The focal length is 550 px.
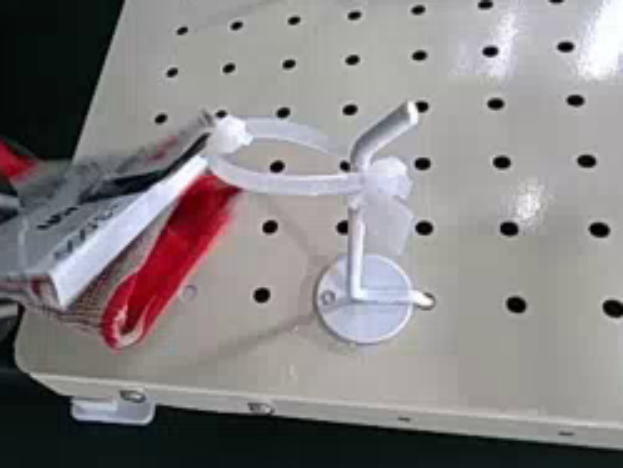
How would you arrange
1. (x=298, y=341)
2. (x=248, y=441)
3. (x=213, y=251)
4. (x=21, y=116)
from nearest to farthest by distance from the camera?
(x=298, y=341)
(x=213, y=251)
(x=248, y=441)
(x=21, y=116)

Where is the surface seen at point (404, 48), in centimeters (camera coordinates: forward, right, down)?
(25.3, 4.0, -8.3)

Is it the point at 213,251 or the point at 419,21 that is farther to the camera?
the point at 419,21

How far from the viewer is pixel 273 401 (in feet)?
0.618

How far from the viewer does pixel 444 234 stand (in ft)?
0.680

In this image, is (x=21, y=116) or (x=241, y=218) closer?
(x=241, y=218)

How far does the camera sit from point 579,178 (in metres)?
0.213

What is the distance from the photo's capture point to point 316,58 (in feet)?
0.841

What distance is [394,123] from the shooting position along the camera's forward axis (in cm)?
10.8

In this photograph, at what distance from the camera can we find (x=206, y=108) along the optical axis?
25.0 cm

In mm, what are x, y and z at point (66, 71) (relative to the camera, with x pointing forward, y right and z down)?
(369, -174, -116)

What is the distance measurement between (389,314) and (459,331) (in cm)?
2.3

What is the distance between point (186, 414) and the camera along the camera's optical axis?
24.5 centimetres

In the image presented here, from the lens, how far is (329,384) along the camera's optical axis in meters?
0.184

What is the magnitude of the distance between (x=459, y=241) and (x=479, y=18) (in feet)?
0.373

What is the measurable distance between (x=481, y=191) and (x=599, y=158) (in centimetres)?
4.4

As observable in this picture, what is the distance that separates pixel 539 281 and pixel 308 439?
11.3cm

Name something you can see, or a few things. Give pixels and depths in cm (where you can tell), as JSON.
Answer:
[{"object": "peg", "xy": [369, 296], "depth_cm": 19.2}, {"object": "pale plastic tie", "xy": [286, 183]}]
